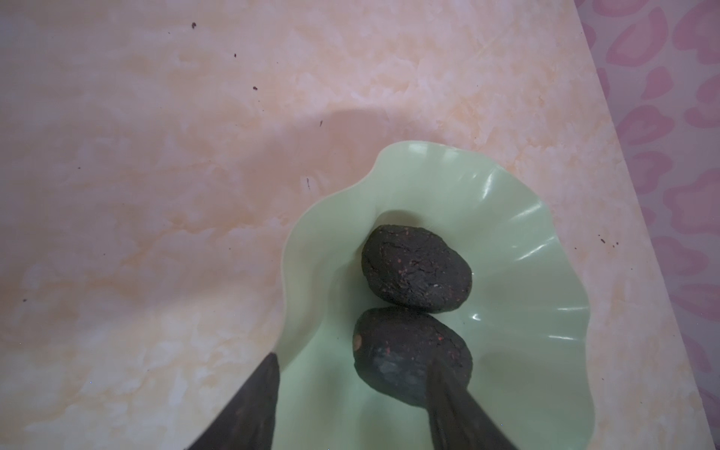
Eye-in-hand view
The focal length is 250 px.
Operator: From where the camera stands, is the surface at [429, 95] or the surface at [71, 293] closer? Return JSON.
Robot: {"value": "surface at [71, 293]"}
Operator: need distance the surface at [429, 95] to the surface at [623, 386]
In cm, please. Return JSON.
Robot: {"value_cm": 37.6}
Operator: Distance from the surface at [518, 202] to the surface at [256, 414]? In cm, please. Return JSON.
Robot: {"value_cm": 19.4}
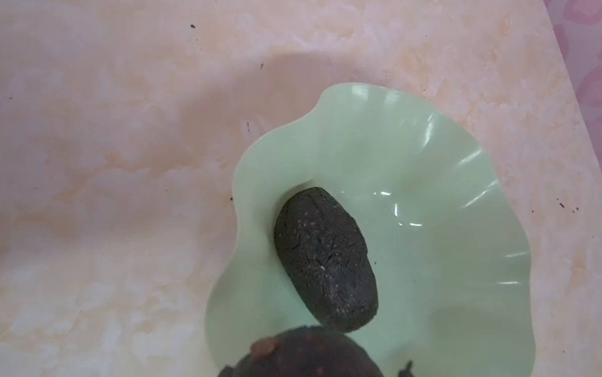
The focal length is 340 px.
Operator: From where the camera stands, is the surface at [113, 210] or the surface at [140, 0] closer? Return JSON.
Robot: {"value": "surface at [113, 210]"}
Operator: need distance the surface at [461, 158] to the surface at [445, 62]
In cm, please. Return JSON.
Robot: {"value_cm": 14.8}
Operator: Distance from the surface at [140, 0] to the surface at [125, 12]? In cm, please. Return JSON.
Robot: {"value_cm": 1.4}
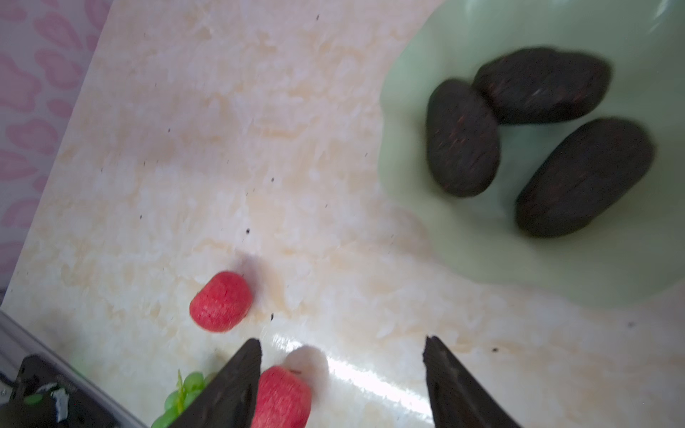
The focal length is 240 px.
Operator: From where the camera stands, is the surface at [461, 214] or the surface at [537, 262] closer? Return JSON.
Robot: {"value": "surface at [537, 262]"}
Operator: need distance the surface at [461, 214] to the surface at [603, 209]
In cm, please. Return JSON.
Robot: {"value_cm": 8.4}
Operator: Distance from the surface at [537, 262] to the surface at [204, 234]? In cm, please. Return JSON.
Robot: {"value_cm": 33.2}
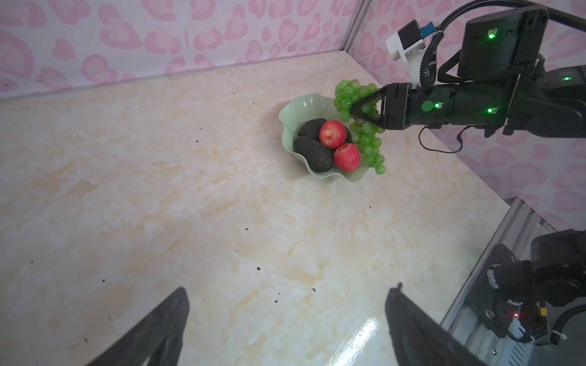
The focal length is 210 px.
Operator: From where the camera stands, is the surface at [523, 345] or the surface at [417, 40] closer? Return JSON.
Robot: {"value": "surface at [417, 40]"}
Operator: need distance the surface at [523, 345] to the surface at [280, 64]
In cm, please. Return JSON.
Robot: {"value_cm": 80.0}
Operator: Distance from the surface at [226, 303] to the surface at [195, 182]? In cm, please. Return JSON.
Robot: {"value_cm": 19.7}
